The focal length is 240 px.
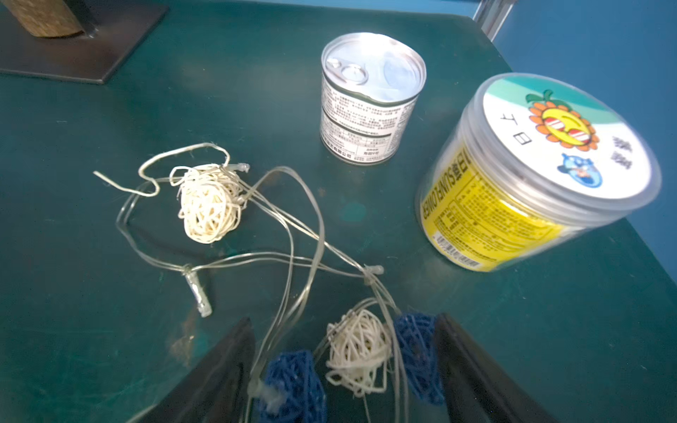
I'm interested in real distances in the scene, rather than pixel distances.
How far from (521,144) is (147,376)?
21.3 centimetres

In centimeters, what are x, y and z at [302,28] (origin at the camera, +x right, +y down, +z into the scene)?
(-4.9, -21.4, 31.7)

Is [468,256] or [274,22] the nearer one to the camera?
[468,256]

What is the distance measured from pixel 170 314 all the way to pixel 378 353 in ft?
0.387

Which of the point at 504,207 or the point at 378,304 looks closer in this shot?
the point at 504,207

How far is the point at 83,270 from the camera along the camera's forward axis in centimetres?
14.1

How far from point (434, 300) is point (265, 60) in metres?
0.280

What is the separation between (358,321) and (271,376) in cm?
4.7

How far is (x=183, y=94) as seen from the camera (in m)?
0.226

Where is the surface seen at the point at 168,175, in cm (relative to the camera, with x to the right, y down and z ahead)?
(-13.0, -1.7, 18.0)

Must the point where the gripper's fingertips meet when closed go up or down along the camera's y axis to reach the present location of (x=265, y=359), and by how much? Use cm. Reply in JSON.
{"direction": "down", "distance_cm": 3.2}

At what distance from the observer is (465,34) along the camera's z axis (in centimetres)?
36.8

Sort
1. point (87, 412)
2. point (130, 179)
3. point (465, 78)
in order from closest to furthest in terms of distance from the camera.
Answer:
point (87, 412), point (130, 179), point (465, 78)

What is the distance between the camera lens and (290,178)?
7.59 inches

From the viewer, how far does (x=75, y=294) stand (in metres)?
0.135

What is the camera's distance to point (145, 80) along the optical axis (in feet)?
0.755

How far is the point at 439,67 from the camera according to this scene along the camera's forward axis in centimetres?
30.8

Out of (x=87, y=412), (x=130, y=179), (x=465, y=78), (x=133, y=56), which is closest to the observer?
(x=87, y=412)

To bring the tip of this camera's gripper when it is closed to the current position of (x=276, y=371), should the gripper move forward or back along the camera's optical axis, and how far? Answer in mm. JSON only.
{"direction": "forward", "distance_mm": 17}

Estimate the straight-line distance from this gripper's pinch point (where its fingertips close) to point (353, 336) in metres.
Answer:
0.029

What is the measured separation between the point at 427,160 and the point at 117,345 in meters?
0.245

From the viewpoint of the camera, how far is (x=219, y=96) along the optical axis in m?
0.231

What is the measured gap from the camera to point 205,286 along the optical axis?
146 mm

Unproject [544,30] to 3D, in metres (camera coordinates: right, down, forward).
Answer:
(0.254, -0.195, 0.291)

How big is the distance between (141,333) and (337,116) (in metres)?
0.172

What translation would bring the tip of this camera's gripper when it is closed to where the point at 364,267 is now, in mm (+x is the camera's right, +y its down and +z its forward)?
(12, -7, 69)
